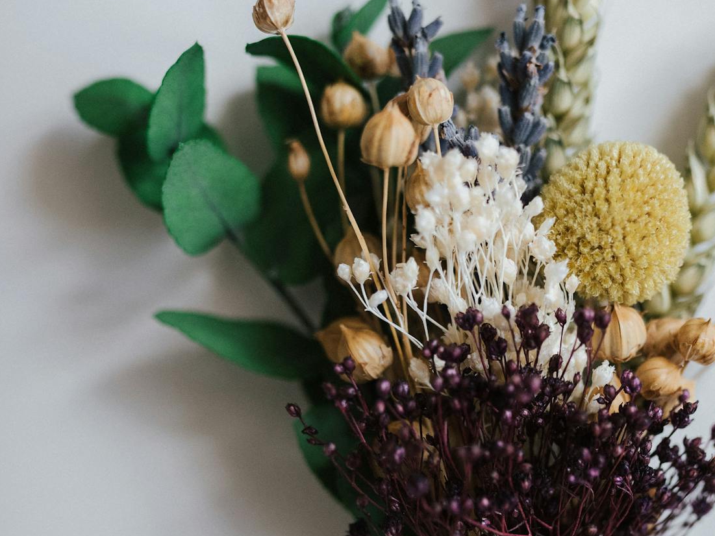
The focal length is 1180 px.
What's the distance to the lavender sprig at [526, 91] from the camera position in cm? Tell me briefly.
The lavender sprig at [526, 91] sits 17.8 centimeters from the camera.
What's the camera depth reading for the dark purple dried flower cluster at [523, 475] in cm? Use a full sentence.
The distance between the camera and the dark purple dried flower cluster at [523, 475] comes out to 16.7 centimeters.
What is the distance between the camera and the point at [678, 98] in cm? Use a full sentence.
The camera is separated from the point at [678, 98] by 21.5 centimeters.
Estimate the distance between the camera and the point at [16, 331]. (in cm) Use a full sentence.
In camera coordinates, the point at [16, 331] has a depth of 21.9 centimeters.
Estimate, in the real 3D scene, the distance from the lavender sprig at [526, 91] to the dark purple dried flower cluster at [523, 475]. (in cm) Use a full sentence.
Measured in 3D, the distance from the lavender sprig at [526, 91] to the dark purple dried flower cluster at [523, 475] is 5.8 centimeters.
